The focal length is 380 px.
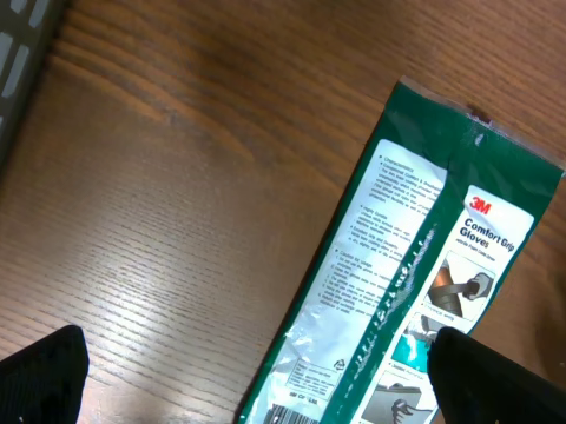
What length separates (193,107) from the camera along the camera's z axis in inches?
9.45

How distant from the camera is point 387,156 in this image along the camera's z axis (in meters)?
0.261

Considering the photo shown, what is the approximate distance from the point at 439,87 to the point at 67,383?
27.3 cm

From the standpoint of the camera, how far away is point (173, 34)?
0.232 meters

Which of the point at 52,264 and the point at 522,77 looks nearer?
the point at 52,264

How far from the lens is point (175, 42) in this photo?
0.233 meters

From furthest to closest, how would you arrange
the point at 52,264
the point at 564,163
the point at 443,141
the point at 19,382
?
the point at 564,163 > the point at 443,141 > the point at 52,264 > the point at 19,382

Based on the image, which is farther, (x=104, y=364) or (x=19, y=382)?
(x=104, y=364)

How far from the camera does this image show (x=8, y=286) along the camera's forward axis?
0.232 metres

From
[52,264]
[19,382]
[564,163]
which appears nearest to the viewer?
[19,382]

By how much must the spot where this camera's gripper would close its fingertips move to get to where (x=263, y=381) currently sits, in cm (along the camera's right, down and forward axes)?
(-0.6, 8.4, 17.0)

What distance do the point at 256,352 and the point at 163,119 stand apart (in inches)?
6.75

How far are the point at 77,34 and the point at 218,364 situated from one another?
0.765 feet

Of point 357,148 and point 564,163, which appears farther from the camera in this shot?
point 564,163

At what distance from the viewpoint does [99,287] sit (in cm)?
24.3

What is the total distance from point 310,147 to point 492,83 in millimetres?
138

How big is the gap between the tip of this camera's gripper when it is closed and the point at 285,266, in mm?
171

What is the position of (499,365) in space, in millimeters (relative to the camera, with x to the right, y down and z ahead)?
(39, 28, 71)

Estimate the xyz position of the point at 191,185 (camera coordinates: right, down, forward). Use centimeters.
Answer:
(-6.0, -1.7, 24.6)

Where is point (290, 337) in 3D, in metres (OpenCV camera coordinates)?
(0.005, 0.086, 0.263)

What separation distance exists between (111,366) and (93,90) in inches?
7.20

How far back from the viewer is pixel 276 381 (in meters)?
0.264

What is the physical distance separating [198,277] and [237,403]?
0.323ft

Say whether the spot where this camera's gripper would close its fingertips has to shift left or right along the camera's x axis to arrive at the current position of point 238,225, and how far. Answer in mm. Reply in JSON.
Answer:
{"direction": "left", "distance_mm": 22}

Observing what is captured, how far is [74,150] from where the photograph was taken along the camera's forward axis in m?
0.230

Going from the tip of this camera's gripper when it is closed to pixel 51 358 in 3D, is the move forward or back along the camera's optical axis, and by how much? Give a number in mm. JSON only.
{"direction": "back", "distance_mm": 17}

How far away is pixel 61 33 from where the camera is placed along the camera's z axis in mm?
220
